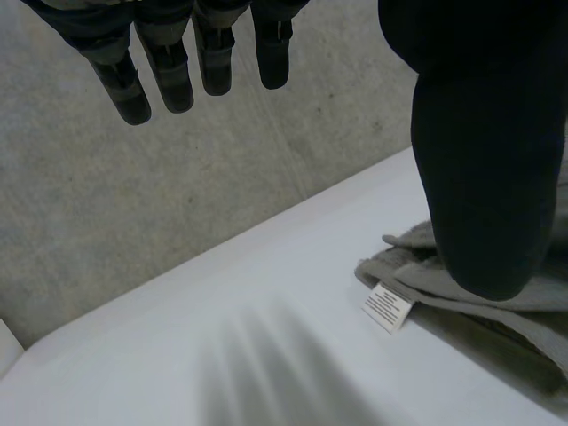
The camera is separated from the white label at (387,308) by 10 inches.
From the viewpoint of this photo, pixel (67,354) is 18 inches away.
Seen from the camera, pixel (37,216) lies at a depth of 23 inches.
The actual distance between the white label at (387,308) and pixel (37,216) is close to 23 inches.
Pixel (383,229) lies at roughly 16 inches from the camera.
